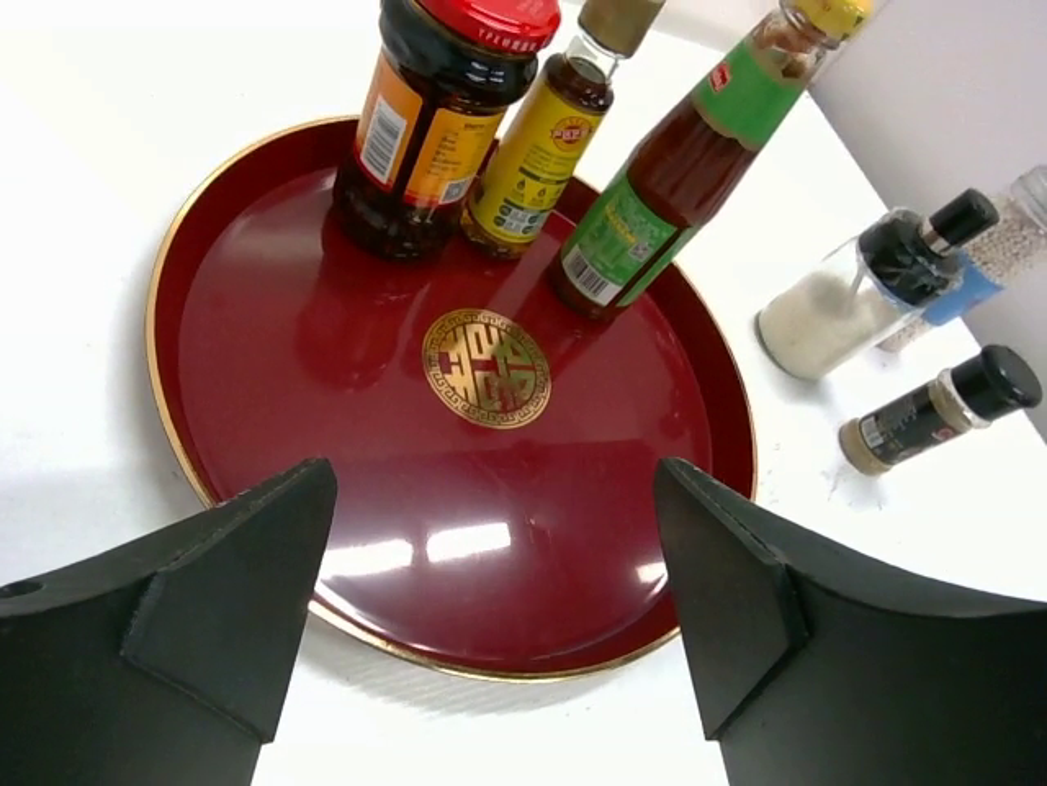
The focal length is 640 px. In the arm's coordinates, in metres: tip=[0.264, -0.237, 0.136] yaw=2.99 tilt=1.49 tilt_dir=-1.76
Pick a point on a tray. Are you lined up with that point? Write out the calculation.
Tray: at (264, 362)
Going straight down, the gripper lands at: (361, 607)
Error right in the picture ≈ -0.056 m
Error up in the picture ≈ 0.095 m
Picture right, in the arm's axes = (cos(yaw), sin(yaw)) = (cos(2.99), sin(2.99)) = (-0.989, 0.151)
Picture up, in the arm's axes = (-sin(yaw), cos(yaw)) = (-0.151, -0.989)
Move = error right * picture right + error up * picture up = -0.056 * (-0.989, 0.151) + 0.095 * (-0.151, -0.989) = (0.041, -0.102) m
Goal = tip + move = (0.264, -0.237) + (0.041, -0.102) = (0.305, -0.339) m
Length of the move = sqrt(0.041^2 + (-0.102)^2) = 0.110 m
Lined up (within 0.02 m)? 0.110 >= 0.02, so no
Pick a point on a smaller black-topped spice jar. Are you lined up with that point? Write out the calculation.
Smaller black-topped spice jar: at (936, 415)
Going straight down, the gripper lands at: (361, 607)
Error right in the picture ≈ 0.310 m
Error up in the picture ≈ 0.135 m
Picture right, in the arm's axes = (cos(yaw), sin(yaw)) = (cos(2.99), sin(2.99)) = (-0.989, 0.151)
Picture up, in the arm's axes = (-sin(yaw), cos(yaw)) = (-0.151, -0.989)
Move = error right * picture right + error up * picture up = 0.310 * (-0.989, 0.151) + 0.135 * (-0.151, -0.989) = (-0.327, -0.087) m
Goal = tip + move = (0.264, -0.237) + (-0.327, -0.087) = (-0.063, -0.324) m
Length of the move = sqrt((-0.327)^2 + (-0.087)^2) = 0.338 m
Lined up (within 0.02 m)? 0.338 >= 0.02, so no
